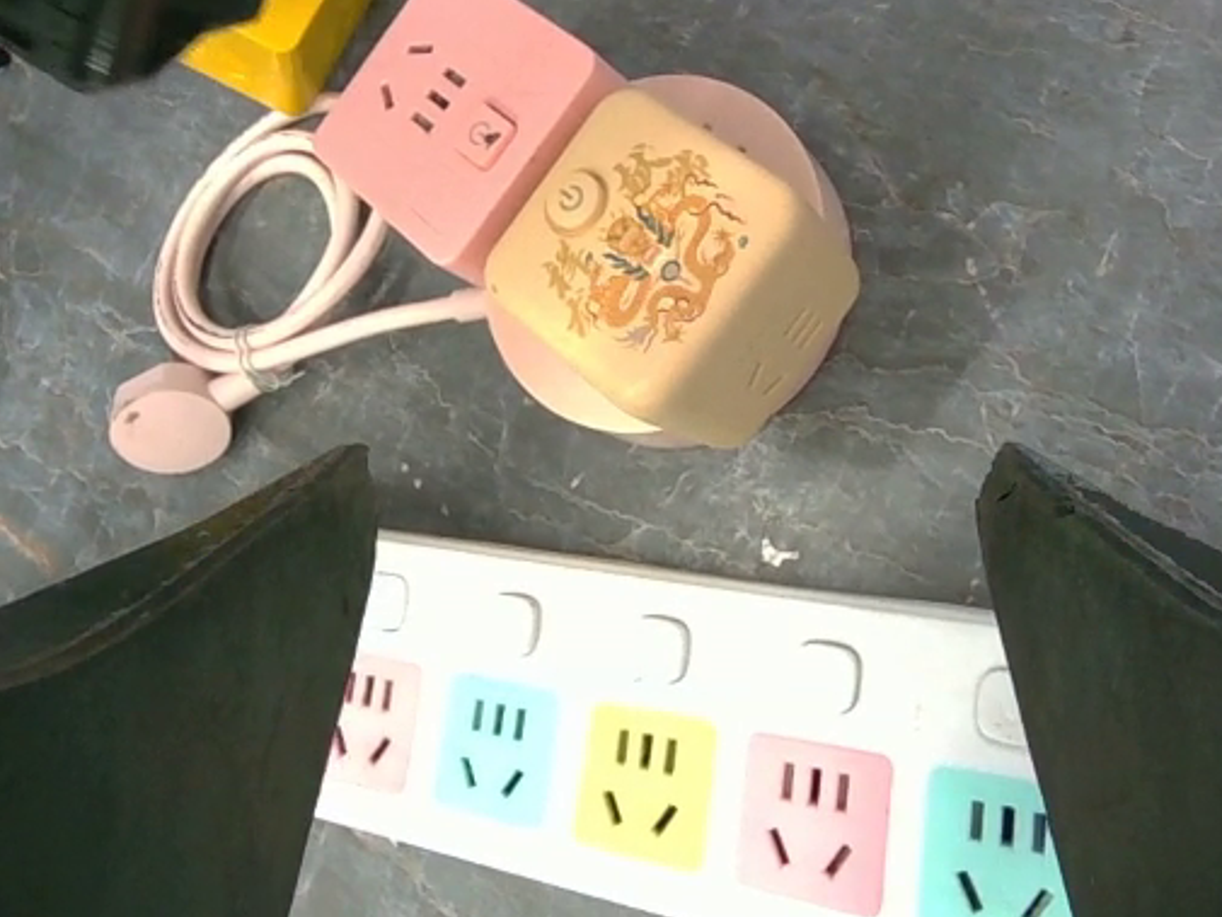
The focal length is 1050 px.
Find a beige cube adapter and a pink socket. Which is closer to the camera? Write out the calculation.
Beige cube adapter: at (666, 264), depth ≈ 21.0 cm
Pink socket: at (475, 90), depth ≈ 23.9 cm
Depths: 21.0 < 23.9
Answer: beige cube adapter
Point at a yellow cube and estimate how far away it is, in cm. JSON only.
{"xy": [267, 54], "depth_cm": 31.7}
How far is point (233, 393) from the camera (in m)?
0.342
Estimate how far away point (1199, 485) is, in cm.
24.4
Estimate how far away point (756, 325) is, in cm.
21.4
